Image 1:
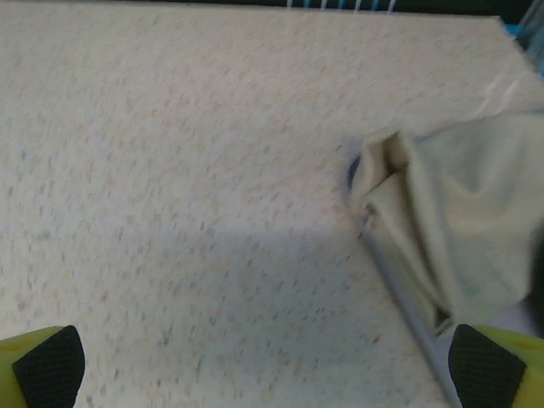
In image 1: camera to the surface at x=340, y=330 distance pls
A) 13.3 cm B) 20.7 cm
B
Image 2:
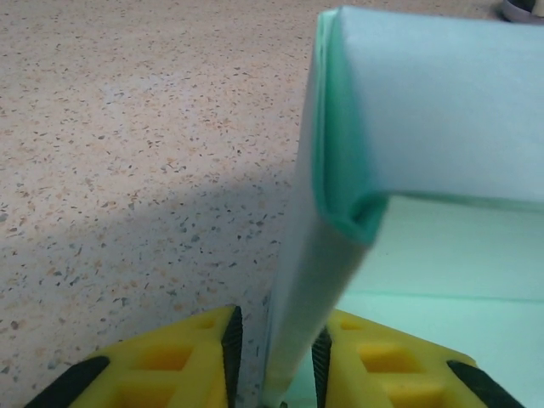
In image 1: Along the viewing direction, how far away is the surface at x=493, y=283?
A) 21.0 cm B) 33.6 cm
A
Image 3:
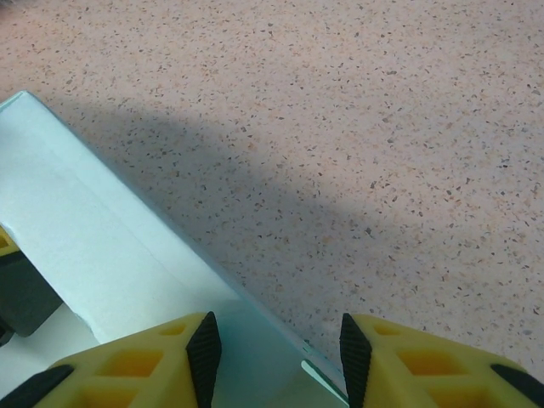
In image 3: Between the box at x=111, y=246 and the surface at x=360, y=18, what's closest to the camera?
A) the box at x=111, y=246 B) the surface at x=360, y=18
A
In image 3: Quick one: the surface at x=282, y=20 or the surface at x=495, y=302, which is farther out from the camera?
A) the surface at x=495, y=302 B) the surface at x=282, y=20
B
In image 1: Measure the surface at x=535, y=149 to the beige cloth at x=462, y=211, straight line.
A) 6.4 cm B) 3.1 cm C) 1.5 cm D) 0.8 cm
A
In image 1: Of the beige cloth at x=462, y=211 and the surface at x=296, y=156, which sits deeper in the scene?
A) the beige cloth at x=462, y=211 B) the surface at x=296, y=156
B
